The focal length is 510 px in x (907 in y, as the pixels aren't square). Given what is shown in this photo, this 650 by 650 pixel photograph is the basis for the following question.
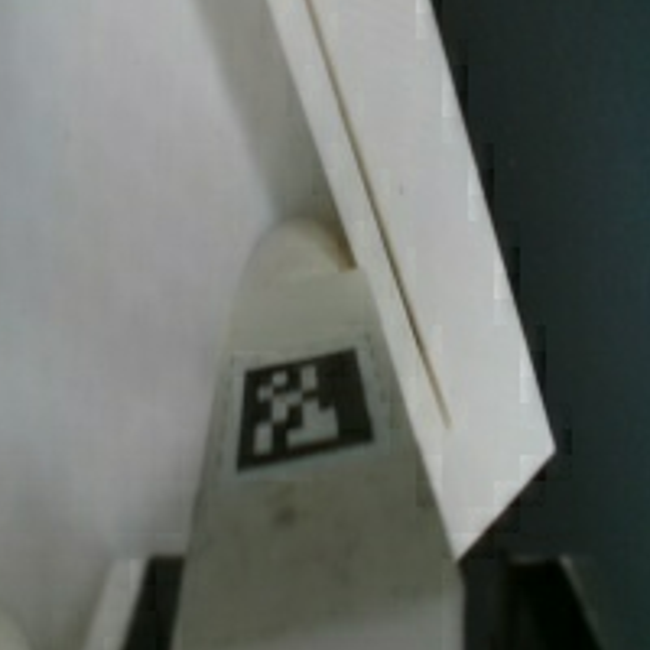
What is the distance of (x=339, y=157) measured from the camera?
0.366 ft

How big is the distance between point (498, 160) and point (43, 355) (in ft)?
0.42

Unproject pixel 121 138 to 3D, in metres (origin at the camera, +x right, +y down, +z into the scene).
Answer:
(-0.052, -0.027, 0.130)

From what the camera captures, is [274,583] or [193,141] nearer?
[274,583]

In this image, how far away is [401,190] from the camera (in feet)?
0.38

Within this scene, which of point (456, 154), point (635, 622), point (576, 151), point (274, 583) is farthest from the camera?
point (635, 622)

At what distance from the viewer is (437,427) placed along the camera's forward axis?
0.13 meters

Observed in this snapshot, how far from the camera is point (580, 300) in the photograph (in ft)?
0.51

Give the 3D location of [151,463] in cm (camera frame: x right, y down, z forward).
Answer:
(-5.0, 2.3, 14.8)

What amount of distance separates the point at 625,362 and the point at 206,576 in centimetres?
14.7

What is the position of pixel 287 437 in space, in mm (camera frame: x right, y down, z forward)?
(-6, 10, 80)

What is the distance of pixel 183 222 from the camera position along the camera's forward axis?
0.14 meters

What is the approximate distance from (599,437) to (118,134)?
0.15 metres

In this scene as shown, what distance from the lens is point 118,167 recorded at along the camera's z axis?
13.2cm

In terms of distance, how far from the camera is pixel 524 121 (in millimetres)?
143

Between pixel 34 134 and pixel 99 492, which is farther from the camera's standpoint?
pixel 99 492

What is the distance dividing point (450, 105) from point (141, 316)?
3.40 inches

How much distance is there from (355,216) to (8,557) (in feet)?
0.39

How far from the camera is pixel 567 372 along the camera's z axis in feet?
0.53

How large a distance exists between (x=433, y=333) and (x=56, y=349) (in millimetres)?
100

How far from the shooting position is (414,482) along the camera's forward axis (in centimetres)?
6.9

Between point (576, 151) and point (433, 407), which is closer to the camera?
point (433, 407)

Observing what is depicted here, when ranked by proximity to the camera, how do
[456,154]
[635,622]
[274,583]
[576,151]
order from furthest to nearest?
1. [635,622]
2. [576,151]
3. [456,154]
4. [274,583]
